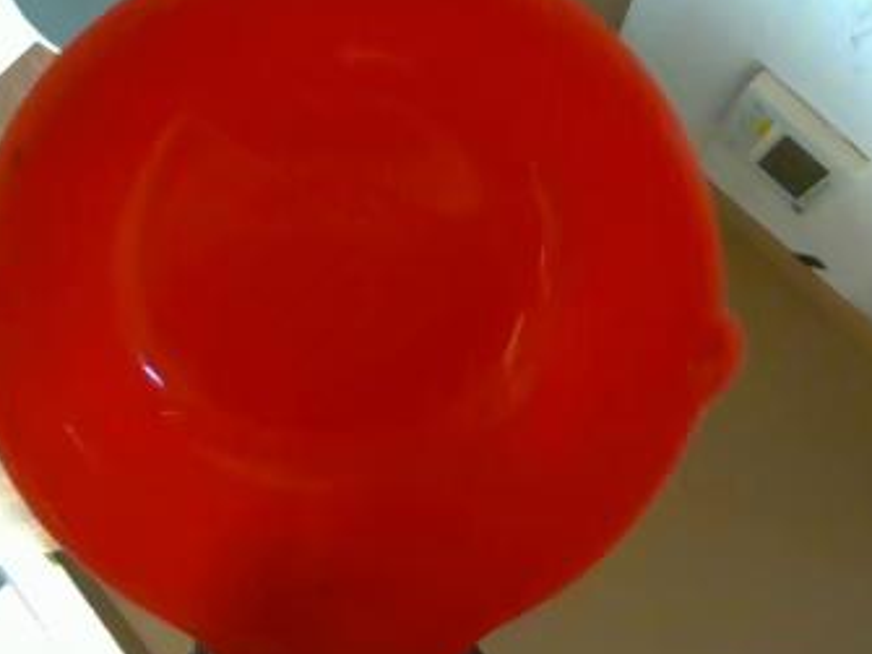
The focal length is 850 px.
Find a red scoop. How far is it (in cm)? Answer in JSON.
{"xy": [339, 347], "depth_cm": 8.6}
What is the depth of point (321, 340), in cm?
8.6
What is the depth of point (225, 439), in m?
0.085
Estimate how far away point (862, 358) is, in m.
0.853
